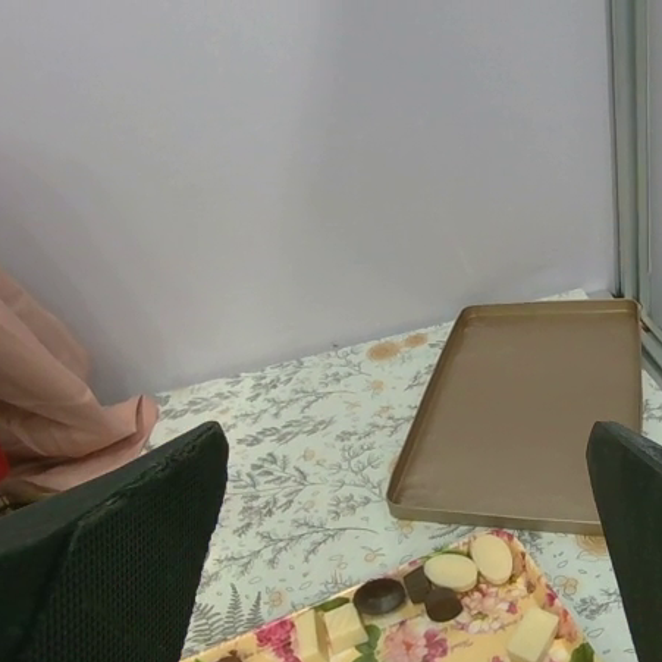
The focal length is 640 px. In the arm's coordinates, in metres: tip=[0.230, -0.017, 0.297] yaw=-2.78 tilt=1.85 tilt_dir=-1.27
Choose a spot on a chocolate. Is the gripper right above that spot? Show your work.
Chocolate: pixel (382, 595)
Where the gripper would land: below the picture
Gap right in the picture ≈ -0.080 m
Gap up in the picture ≈ 0.164 m
Picture right, in the arm's axes = (cos(yaw), sin(yaw)) = (cos(-2.78), sin(-2.78)) = (-0.935, -0.354)
Picture up, in the arm's axes = (-sin(yaw), cos(yaw)) = (0.354, -0.935)
Move = gap right × picture right + gap up × picture up = -0.080 × (-0.935, -0.354) + 0.164 × (0.354, -0.935) = (0.133, -0.125) m
Target = tip + move = (0.230, -0.017) + (0.133, -0.125) = (0.363, -0.142) m
Length of the move = √(0.133² + (-0.125)²) = 0.183 m
Lined up (within 0.02 m)? 0.183 ≥ 0.02, so no
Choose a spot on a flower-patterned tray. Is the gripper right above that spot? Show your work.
Flower-patterned tray: pixel (446, 661)
Where the gripper would land: below the picture
Gap right in the picture ≈ -0.039 m
Gap up in the picture ≈ 0.120 m
Picture right, in the arm's axes = (cos(yaw), sin(yaw)) = (cos(-2.78), sin(-2.78)) = (-0.935, -0.354)
Picture up, in the arm's axes = (-sin(yaw), cos(yaw)) = (0.354, -0.935)
Move = gap right × picture right + gap up × picture up = -0.039 × (-0.935, -0.354) + 0.120 × (0.354, -0.935) = (0.079, -0.098) m
Target = tip + move = (0.230, -0.017) + (0.079, -0.098) = (0.309, -0.115) m
Length of the move = √(0.079² + (-0.098)²) = 0.126 m
Lined up (within 0.02 m)? 0.126 ≥ 0.02, so no
